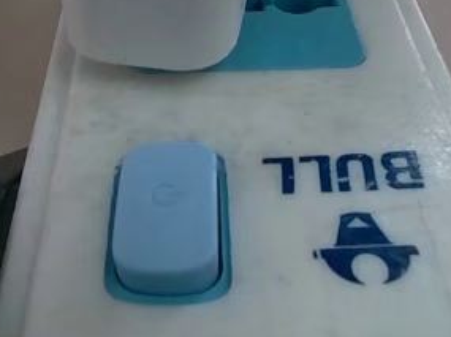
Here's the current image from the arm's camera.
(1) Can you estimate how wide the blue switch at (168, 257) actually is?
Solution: Something like 1.2 cm.
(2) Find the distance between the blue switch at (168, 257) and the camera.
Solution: The camera is 6.3 cm from the blue switch at (168, 257).
